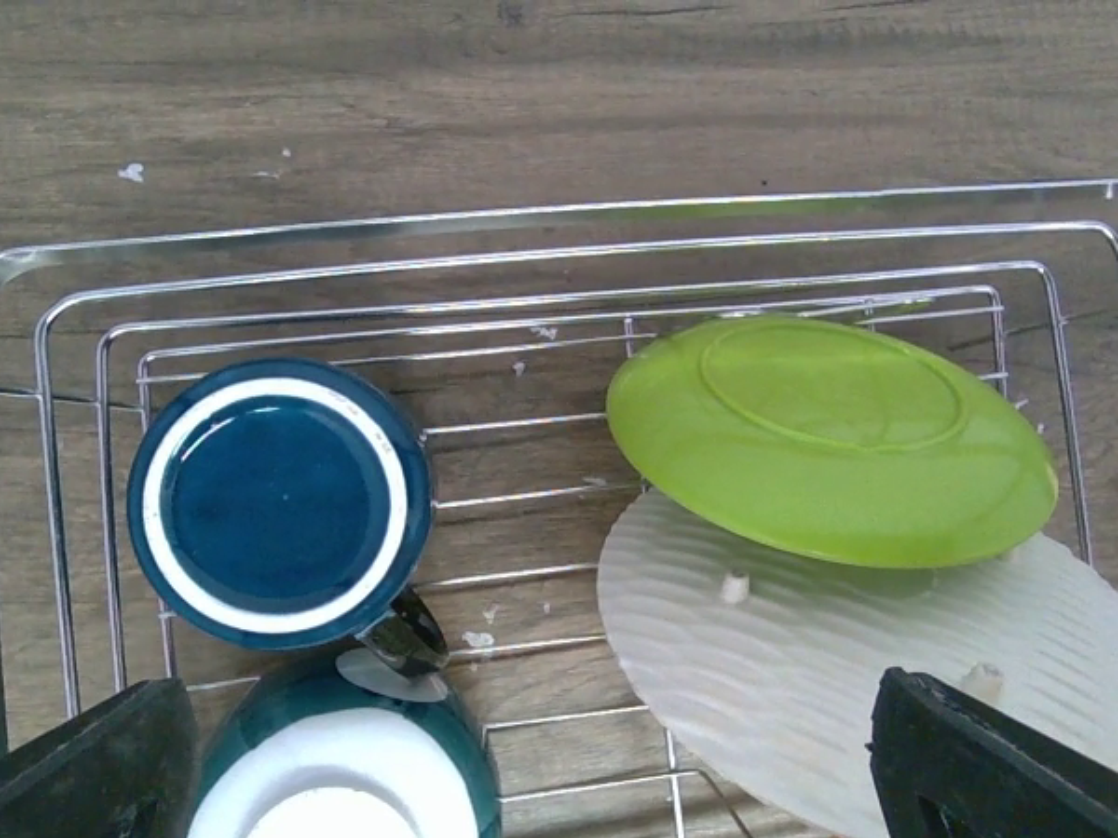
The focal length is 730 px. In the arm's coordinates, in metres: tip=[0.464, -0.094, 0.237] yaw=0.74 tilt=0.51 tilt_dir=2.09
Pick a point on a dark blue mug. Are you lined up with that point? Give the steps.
Dark blue mug: at (280, 483)
Where the gripper would land: (470, 564)
Error right in the image ≈ -0.055 m
Error up in the image ≈ 0.033 m
Image right, in the arm's axes = (cos(yaw), sin(yaw)) = (cos(0.74), sin(0.74)) = (0.738, 0.674)
Image up, in the arm's axes = (-sin(yaw), cos(yaw)) = (-0.674, 0.738)
Move = error right × image right + error up × image up = -0.055 × (0.738, 0.674) + 0.033 × (-0.674, 0.738) = (-0.063, -0.013) m
Goal = tip + move = (0.464, -0.094) + (-0.063, -0.013) = (0.401, -0.107) m
Length of the move = √((-0.063)² + (-0.013)²) = 0.064 m
Lined up (within 0.02 m)? 0.064 ≥ 0.02, so no
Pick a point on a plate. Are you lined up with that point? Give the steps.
Plate: at (833, 442)
Where the gripper would land: (470, 564)
Error right in the image ≈ 0.113 m
Error up in the image ≈ 0.045 m
Image right, in the arm's axes = (cos(yaw), sin(yaw)) = (cos(0.74), sin(0.74)) = (0.738, 0.674)
Image up, in the arm's axes = (-sin(yaw), cos(yaw)) = (-0.674, 0.738)
Move = error right × image right + error up × image up = 0.113 × (0.738, 0.674) + 0.045 × (-0.674, 0.738) = (0.053, 0.109) m
Goal = tip + move = (0.464, -0.094) + (0.053, 0.109) = (0.517, 0.015) m
Length of the move = √(0.053² + 0.109²) = 0.121 m
Lined up (within 0.02 m)? 0.121 ≥ 0.02, so no
